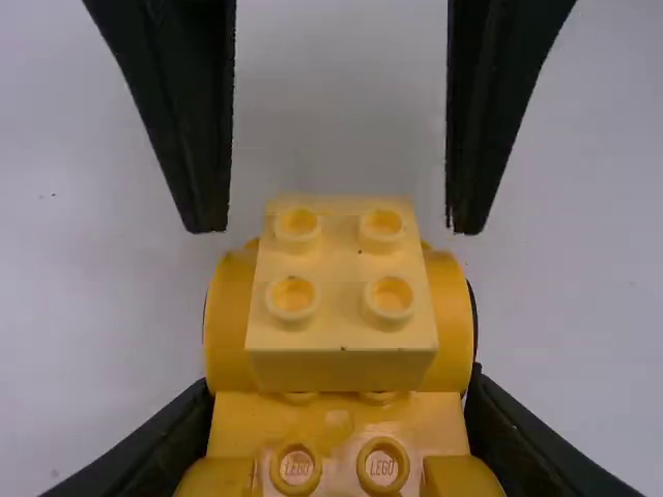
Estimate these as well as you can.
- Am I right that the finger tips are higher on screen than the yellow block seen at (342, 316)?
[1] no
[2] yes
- 1
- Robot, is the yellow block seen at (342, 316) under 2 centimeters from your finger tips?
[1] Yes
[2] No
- 2
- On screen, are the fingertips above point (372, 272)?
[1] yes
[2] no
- 2
